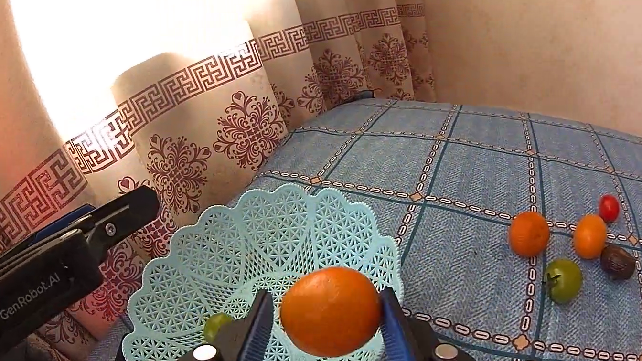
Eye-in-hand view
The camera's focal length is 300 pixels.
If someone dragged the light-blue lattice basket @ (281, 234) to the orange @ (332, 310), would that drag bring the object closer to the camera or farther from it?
closer

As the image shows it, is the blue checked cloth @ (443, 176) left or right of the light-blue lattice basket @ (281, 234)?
right

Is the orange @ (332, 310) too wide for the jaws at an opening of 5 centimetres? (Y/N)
N

